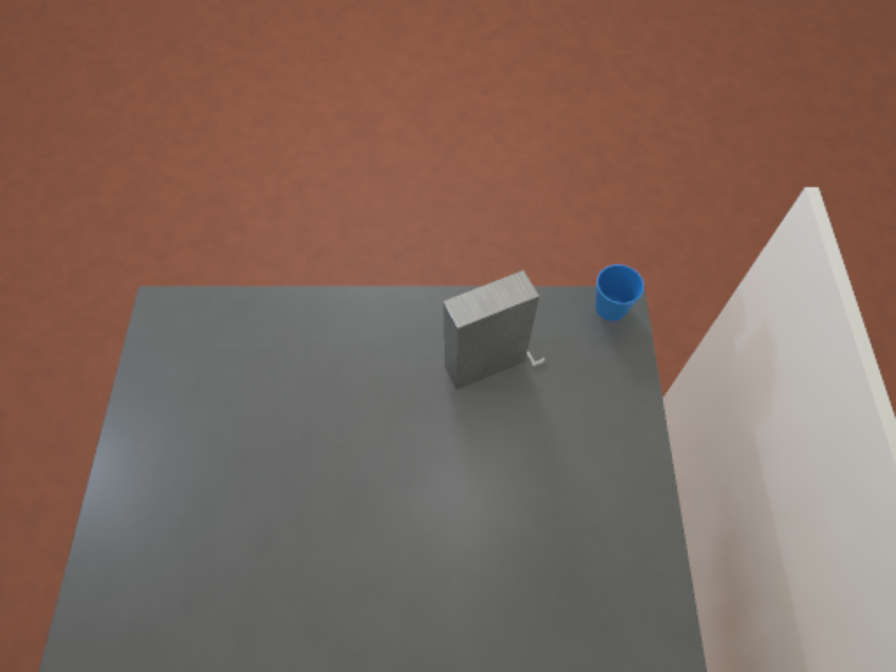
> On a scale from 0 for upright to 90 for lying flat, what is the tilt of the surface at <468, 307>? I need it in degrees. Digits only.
90
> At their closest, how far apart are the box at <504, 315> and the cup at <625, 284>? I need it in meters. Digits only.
0.161
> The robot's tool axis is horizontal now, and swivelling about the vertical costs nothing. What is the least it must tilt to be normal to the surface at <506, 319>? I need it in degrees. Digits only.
1
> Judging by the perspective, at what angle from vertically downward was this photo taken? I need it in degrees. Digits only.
29
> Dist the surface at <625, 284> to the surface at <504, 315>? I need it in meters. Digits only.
0.340
